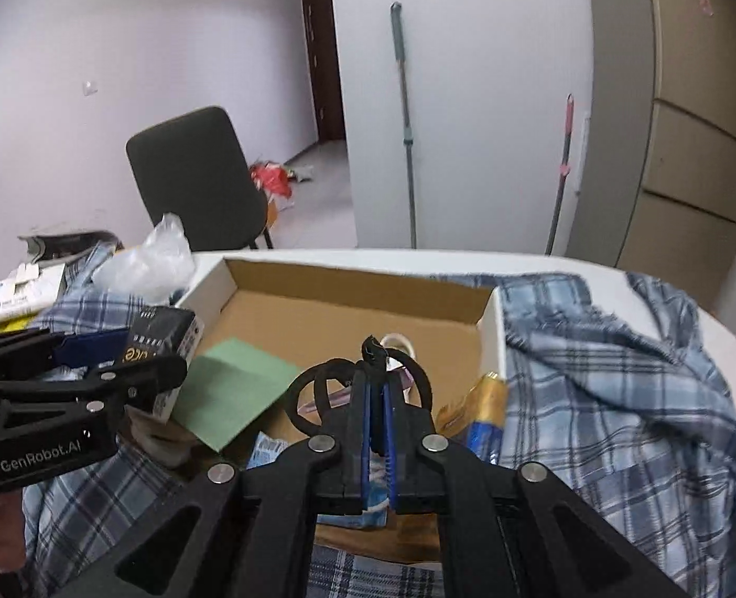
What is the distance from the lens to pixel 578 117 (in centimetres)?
85.9

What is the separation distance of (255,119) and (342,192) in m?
1.11

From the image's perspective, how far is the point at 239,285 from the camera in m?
0.29

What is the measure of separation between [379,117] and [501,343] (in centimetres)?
114.9

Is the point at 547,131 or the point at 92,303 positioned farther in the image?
the point at 547,131

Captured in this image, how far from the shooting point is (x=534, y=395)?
0.649ft

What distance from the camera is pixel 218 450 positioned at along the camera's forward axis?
0.465 ft

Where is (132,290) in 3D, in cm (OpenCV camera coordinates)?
(-25.1, -0.9, 27.6)

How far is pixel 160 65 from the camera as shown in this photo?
1.28 meters

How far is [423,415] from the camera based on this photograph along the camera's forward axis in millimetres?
96

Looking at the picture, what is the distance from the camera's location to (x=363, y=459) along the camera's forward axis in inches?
3.05

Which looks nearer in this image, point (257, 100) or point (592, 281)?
point (592, 281)

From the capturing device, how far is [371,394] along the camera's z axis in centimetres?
11.2

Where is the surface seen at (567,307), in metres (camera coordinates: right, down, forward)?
(0.185, 0.008, 0.258)

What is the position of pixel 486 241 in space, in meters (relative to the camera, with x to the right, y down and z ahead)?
(0.505, -0.245, 1.294)

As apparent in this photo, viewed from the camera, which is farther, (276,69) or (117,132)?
(276,69)

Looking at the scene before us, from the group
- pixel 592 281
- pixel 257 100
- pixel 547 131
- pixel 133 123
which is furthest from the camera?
pixel 257 100

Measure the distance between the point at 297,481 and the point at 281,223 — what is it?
2236mm

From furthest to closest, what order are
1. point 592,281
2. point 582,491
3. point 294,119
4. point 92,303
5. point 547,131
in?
point 294,119 → point 547,131 → point 592,281 → point 92,303 → point 582,491

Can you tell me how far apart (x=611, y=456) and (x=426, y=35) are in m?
1.23

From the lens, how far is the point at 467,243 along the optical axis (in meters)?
1.33

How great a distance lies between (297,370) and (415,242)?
1.23 meters

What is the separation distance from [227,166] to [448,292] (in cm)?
91.0
